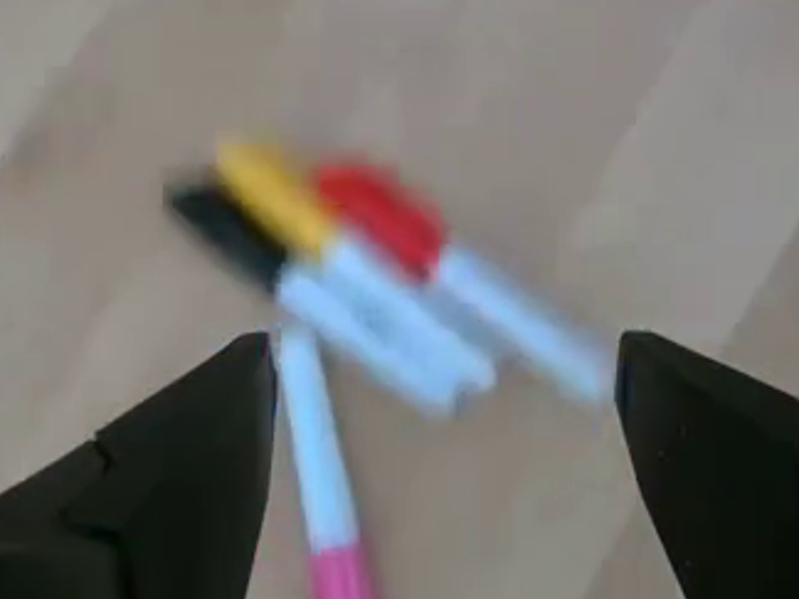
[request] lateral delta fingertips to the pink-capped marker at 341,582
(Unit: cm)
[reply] Something like 1.6 cm left.
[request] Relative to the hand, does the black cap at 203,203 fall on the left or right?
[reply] Pretty sure it's left.
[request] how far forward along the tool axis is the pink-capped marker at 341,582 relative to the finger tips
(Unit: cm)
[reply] I'd say 5.4 cm.
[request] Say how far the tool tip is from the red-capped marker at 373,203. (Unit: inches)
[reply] 3.7 in in a straight line.
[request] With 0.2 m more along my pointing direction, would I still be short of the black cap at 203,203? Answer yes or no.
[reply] no
